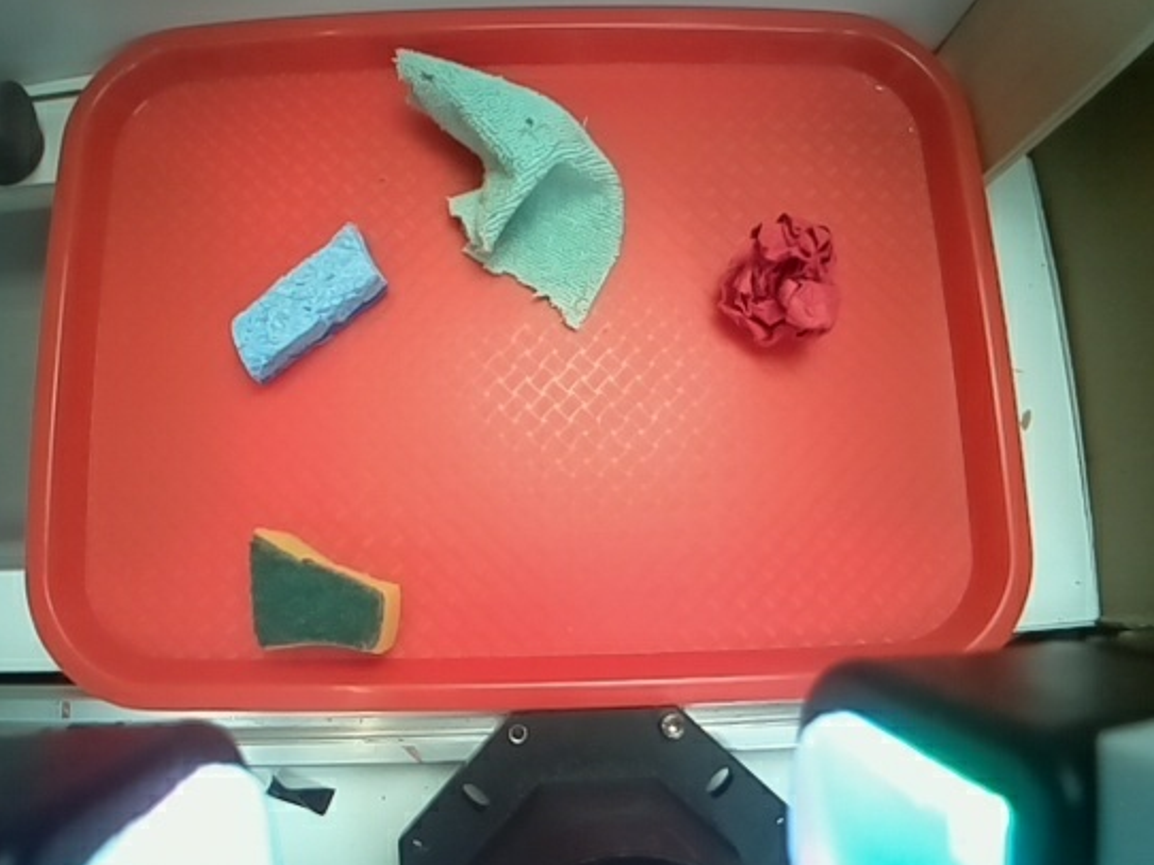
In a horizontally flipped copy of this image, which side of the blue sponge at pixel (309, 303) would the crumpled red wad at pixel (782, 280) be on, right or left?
left

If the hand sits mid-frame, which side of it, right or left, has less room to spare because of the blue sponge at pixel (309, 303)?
left

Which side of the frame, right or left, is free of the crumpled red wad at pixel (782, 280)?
left

